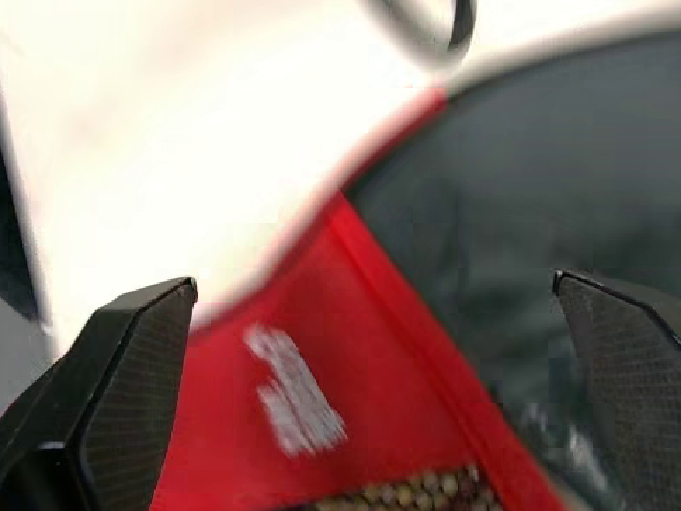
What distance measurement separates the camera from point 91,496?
0.06 meters

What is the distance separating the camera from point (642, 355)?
80 mm

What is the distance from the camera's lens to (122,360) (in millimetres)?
69

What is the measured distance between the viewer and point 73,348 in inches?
2.86

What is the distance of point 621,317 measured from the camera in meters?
0.09

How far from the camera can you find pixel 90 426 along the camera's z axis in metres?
0.06

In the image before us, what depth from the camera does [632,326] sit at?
0.08 meters

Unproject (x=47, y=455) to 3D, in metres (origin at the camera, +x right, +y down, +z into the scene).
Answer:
(-0.031, 0.021, 0.058)

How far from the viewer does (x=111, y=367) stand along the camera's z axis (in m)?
0.07

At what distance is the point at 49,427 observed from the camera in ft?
0.20
